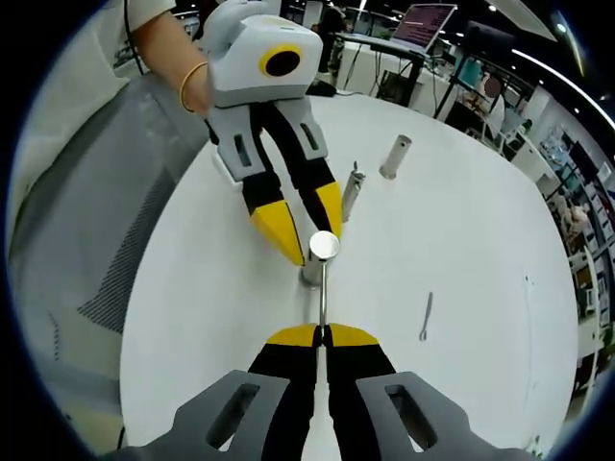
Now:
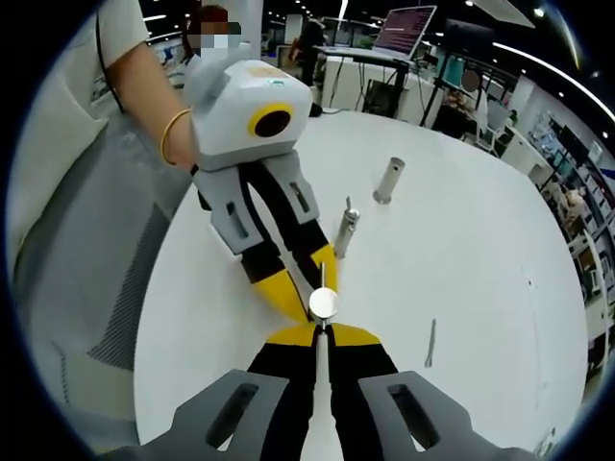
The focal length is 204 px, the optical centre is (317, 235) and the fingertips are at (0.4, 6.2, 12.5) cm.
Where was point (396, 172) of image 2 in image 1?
[403, 149]
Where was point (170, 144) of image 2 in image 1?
[188, 92]
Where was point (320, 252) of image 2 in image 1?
[325, 188]
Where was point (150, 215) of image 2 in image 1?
[158, 176]
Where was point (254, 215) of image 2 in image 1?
[260, 149]
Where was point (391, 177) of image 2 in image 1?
[398, 153]
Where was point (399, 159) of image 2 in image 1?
[406, 137]
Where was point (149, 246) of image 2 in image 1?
[153, 207]
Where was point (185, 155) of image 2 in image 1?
[202, 101]
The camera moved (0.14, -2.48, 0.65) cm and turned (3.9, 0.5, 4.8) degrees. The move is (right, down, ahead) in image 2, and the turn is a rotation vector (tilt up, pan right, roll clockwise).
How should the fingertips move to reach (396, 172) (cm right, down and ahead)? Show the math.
In image 1: (403, 149)
Lens distortion: too large to triangulate
Estimated depth ≈ 22.3 cm
Right of the camera ≈ 9.5 cm
Down from the camera ≈ -7.5 cm
From the fingertips = (right, down, depth) - fingertips = (9.5, -7.5, 22.3) - (0.4, 6.2, 12.5) = (9.1, -13.7, 9.8) cm
Between the fingers? no
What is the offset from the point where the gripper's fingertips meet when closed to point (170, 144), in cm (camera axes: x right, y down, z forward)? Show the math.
In image 1: (188, 92)
Lens distortion: too large to triangulate
Estimated depth ≈ 13.3 cm
Right of the camera ≈ -13.0 cm
Down from the camera ≈ -8.0 cm
From the fingertips = (right, down, depth) - fingertips = (-13.0, -8.0, 13.3) - (0.4, 6.2, 12.5) = (-13.4, -14.2, 0.8) cm
Between the fingers? no
